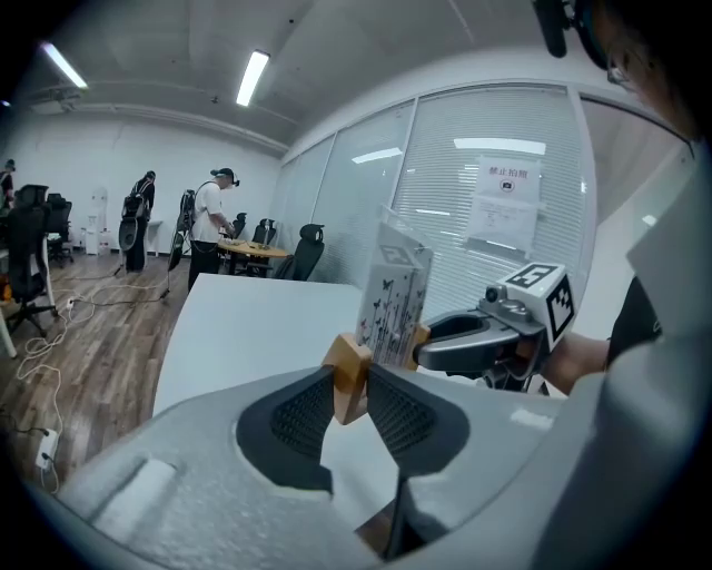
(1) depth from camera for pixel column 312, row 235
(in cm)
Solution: It's 140.6 cm away.
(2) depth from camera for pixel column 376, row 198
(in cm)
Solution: It's 122.9 cm away.
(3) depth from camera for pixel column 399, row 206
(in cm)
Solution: It's 107.4 cm away.
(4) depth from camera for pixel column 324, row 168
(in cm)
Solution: It's 183.8 cm away.
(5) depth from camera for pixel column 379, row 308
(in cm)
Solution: It's 11.6 cm away.
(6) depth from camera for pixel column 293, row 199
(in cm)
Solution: It's 243.2 cm away.
